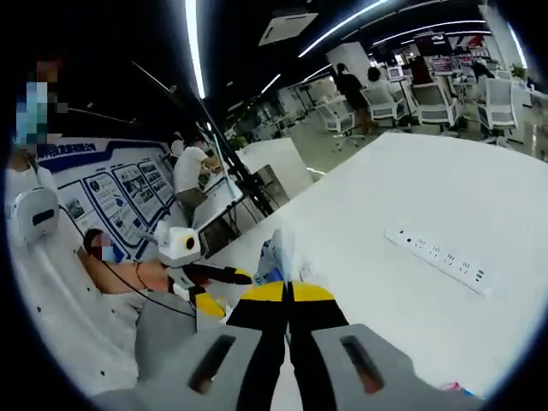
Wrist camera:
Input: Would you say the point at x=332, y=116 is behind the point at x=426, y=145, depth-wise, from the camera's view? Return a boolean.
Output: True
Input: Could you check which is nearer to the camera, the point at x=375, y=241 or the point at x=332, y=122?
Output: The point at x=375, y=241.
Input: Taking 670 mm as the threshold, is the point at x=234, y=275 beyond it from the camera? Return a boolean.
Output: False
